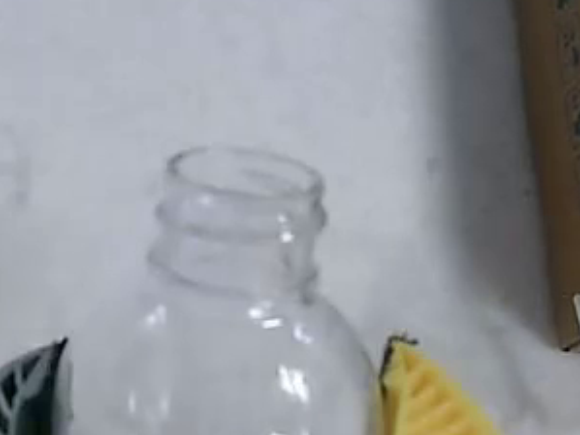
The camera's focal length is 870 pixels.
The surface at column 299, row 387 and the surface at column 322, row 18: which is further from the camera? the surface at column 322, row 18
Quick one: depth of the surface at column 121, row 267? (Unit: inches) 9.4 inches
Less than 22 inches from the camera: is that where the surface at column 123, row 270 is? yes
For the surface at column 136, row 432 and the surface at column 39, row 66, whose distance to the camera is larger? the surface at column 39, row 66
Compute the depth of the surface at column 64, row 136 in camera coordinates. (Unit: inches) 10.0 inches
